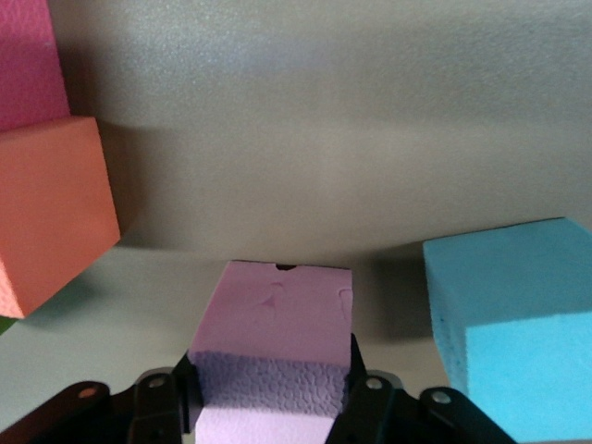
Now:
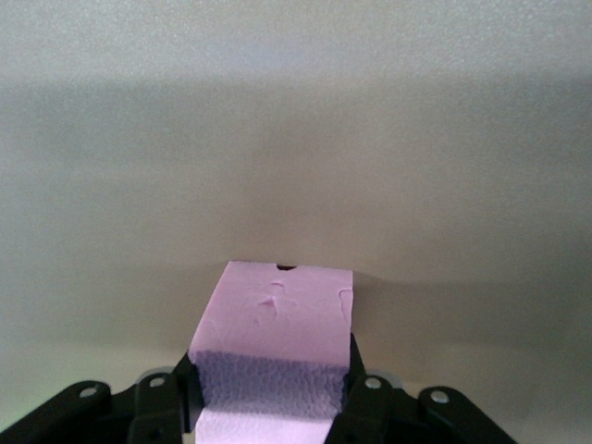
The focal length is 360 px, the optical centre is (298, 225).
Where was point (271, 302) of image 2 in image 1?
moved
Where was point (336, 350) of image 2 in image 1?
moved
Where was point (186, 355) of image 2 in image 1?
on the gripper
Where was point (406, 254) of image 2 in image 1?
out of view
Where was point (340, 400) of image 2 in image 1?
moved
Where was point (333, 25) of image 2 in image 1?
out of view
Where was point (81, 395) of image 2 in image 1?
on the gripper
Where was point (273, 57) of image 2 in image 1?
out of view
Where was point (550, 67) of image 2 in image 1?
out of view
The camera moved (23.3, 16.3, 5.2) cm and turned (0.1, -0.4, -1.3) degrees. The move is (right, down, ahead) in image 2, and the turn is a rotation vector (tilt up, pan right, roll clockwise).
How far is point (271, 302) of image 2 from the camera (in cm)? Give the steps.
Same point in image 1: it moved, so can't triangulate
Depth ~ 14.9 cm
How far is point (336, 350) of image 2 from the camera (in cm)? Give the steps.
Same point in image 1: it moved, so can't triangulate
Depth ~ 12.8 cm
